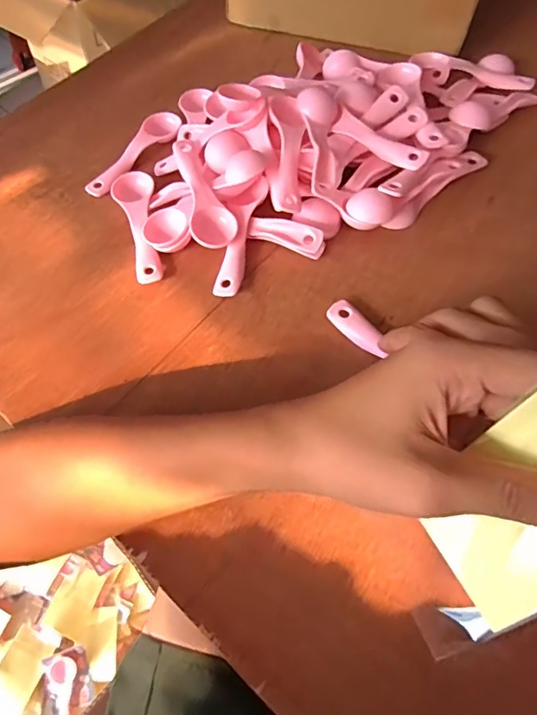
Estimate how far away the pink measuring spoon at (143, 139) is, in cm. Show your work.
Edge pixels: (85, 190), (177, 115)
Physical size across the line of sight: about 10.9 cm
Apparent size = sqrt((177 - 85)^2 + (190 - 115)^2) = 119 px
Focal length: about 510 px
Distance = focal length * physical size / apparent size = 510 * 10.9 / 119 = 46.7 cm
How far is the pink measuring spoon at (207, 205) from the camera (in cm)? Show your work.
Edge pixels: (193, 142), (216, 248)
Physical size across the line of sight: about 9.0 cm
Apparent size = sqrt((216 - 193)^2 + (248 - 142)^2) = 108 px
Distance = focal length * physical size / apparent size = 510 * 9.0 / 108 = 42.5 cm
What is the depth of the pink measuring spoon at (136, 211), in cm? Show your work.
Edge pixels: (126, 172), (159, 280)
Physical size across the line of sight: about 9.5 cm
Apparent size = sqrt((159 - 126)^2 + (280 - 172)^2) = 113 px
Distance = focal length * physical size / apparent size = 510 * 9.5 / 113 = 42.9 cm
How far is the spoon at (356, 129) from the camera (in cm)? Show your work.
Edge pixels: (297, 97), (418, 168)
Physical size across the line of sight: about 11.8 cm
Apparent size = sqrt((418 - 297)^2 + (168 - 97)^2) = 140 px
Distance = focal length * physical size / apparent size = 510 * 11.8 / 140 = 43.0 cm
